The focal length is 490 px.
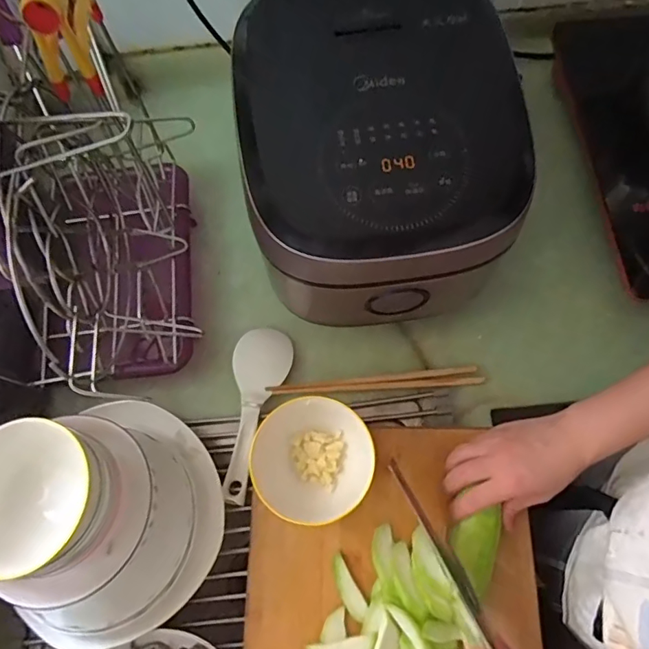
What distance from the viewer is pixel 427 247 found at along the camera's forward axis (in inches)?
15.58

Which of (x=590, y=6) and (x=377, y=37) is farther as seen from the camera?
(x=590, y=6)

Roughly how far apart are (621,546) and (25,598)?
44.8 centimetres

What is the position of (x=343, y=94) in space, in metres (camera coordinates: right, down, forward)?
(0.016, -0.195, 0.419)

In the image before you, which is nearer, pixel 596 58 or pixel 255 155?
pixel 255 155

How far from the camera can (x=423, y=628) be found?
17.38 inches

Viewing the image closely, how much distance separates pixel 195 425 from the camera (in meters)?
0.554

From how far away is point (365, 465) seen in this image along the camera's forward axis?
47.2 cm

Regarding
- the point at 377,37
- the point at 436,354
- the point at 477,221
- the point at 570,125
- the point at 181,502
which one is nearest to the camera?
the point at 477,221

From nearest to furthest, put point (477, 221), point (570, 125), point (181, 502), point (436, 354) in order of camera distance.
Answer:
point (477, 221) → point (181, 502) → point (436, 354) → point (570, 125)

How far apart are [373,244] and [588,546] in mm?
329

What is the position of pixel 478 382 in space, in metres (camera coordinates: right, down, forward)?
(0.174, 0.065, 0.555)

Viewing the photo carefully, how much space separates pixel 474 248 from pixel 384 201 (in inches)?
3.25

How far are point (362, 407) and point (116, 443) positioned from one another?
25.9 centimetres

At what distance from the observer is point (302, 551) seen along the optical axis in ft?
1.583

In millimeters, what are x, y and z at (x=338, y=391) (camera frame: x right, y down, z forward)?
(16, 75, 554)

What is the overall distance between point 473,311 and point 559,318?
0.340ft

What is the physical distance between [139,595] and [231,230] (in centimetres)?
42.7

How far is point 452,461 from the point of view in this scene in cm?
47.8

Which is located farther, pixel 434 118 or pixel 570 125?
pixel 570 125

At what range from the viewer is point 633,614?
314 mm

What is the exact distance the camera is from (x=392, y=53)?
0.433 meters

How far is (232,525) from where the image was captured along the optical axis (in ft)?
1.679
